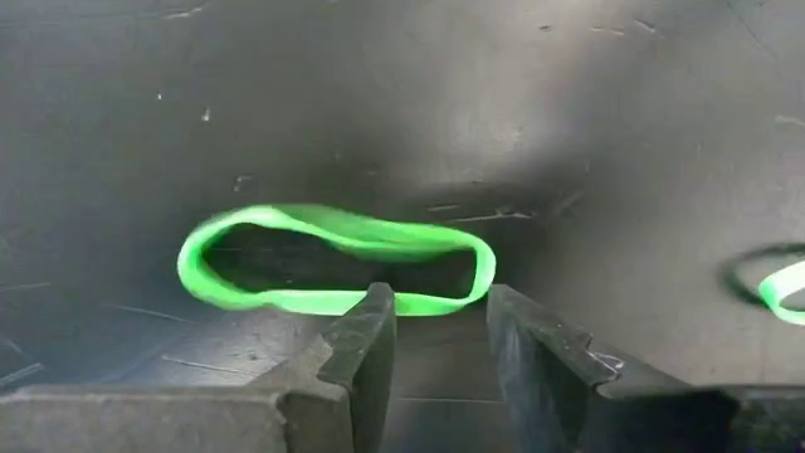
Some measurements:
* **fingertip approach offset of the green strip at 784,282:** 13 millimeters
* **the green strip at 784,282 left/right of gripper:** right
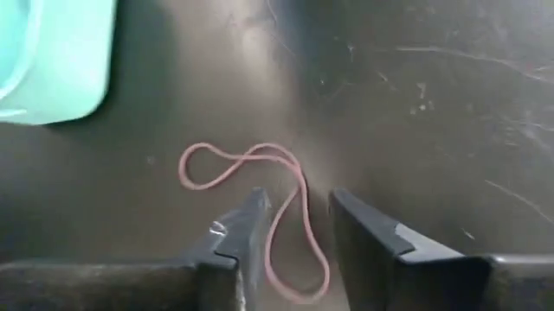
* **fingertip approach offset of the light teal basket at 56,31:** 88 millimeters
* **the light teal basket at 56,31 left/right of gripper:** left
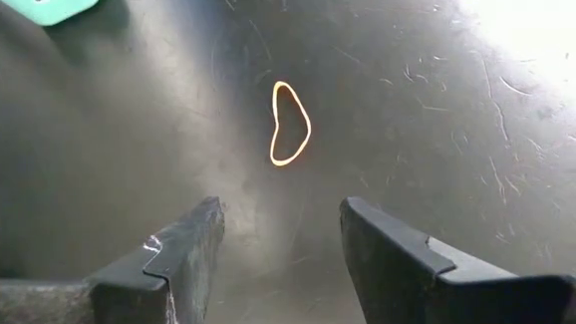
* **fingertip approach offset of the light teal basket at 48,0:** 268 millimeters
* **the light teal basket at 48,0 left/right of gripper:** left
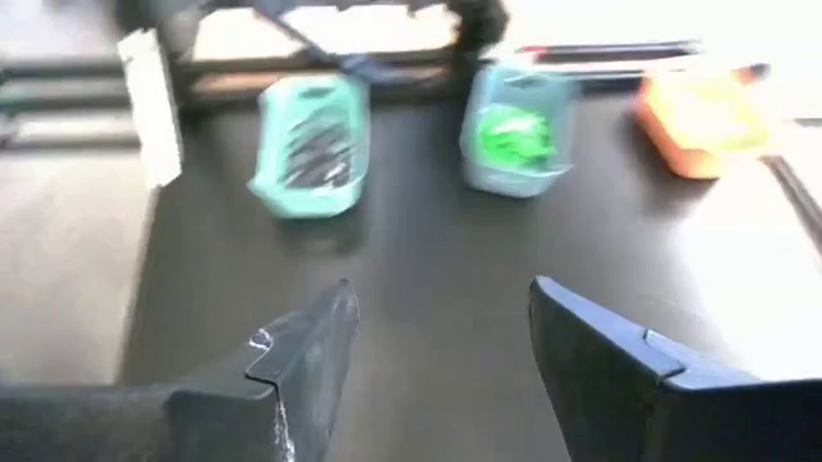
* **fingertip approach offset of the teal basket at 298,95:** 395 millimeters
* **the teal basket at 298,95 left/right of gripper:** left
